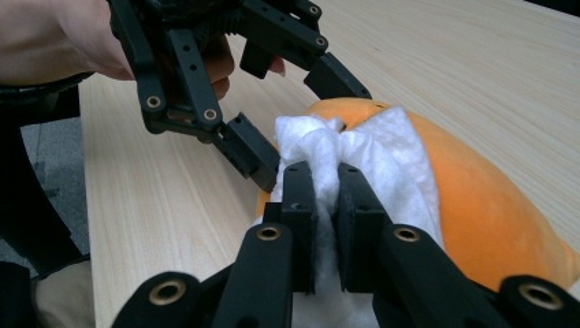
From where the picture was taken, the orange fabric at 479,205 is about 9.6 centimeters away.
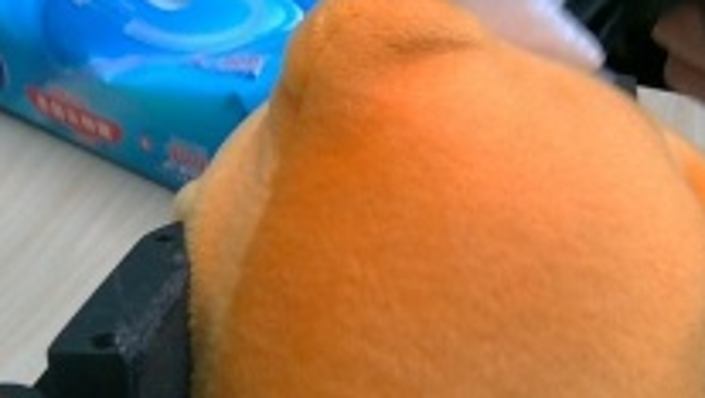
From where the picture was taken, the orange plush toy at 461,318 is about 7.4 centimeters away.
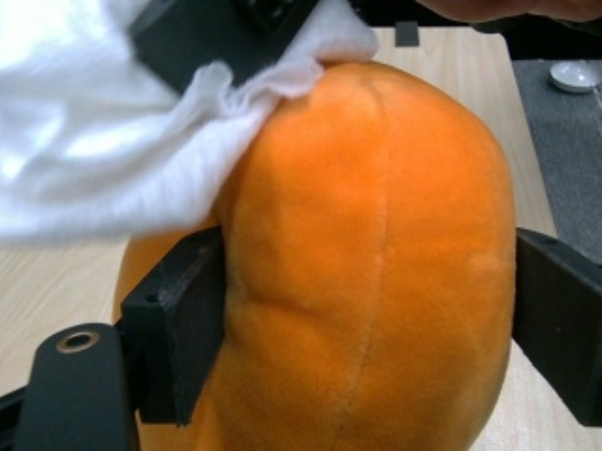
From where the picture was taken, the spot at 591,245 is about 93.4 centimeters away.
